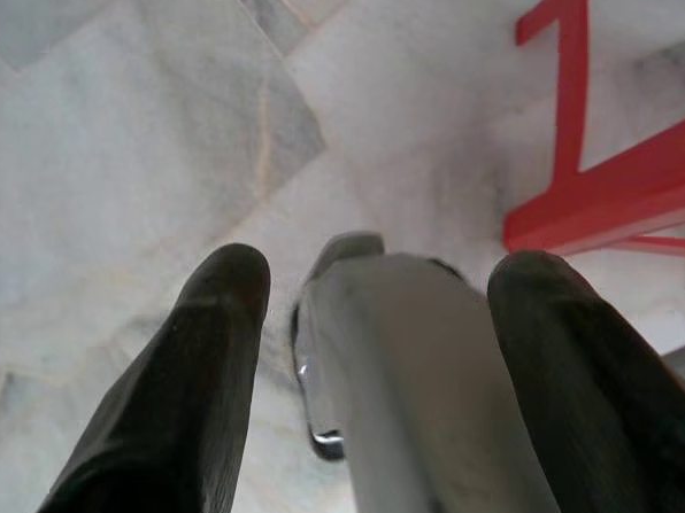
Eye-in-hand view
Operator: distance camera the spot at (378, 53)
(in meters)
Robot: Somewhere near 0.603 m.
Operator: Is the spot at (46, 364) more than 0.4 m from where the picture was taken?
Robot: Yes
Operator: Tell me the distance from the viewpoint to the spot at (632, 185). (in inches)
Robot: 15.2 in or so.
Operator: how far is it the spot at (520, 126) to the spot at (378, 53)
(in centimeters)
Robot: I get 20.5 cm.
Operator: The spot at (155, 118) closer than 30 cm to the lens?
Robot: No
